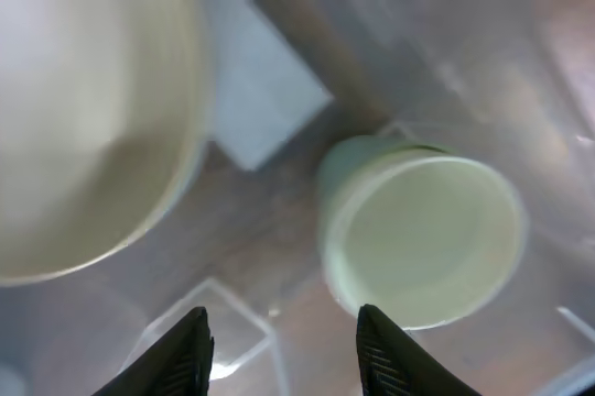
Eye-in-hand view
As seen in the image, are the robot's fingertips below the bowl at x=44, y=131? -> Yes.
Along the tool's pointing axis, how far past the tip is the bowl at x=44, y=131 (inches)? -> The bowl at x=44, y=131 lies ahead of the gripper tips, along the gripper axis, by 4.8 inches.
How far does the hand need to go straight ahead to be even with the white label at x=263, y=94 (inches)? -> Counting only the direction the gripper points, the white label at x=263, y=94 is ahead of the jaw tips by 6.1 inches.
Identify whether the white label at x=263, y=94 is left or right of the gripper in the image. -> In this image, the white label at x=263, y=94 sits on the gripper's left.
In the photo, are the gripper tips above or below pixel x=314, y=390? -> The gripper tips appear above pixel x=314, y=390 in the photo.
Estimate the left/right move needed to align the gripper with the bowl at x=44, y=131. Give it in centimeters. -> With respect to the gripper tips, the lateral displacement of the bowl at x=44, y=131 is 13.5 centimeters to the left.
